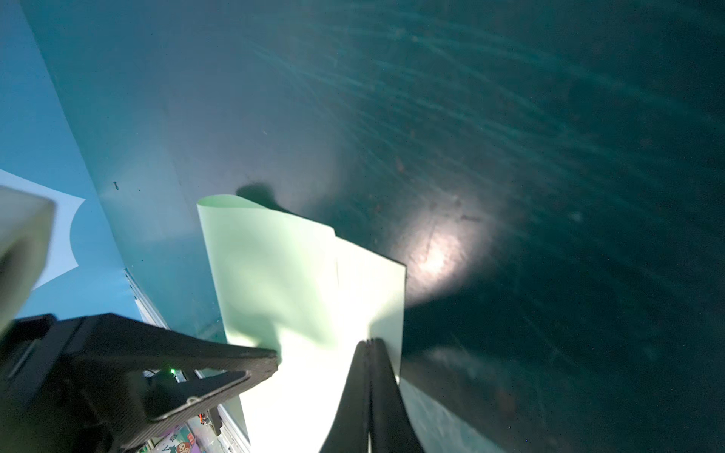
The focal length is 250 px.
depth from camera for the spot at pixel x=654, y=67 3.7 centimeters
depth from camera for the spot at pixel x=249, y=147 10.6 centimeters
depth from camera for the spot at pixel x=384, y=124 6.6 centimeters
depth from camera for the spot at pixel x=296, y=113 8.4 centimeters
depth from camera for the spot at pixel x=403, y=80 5.9 centimeters
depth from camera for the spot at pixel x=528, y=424 6.7 centimeters
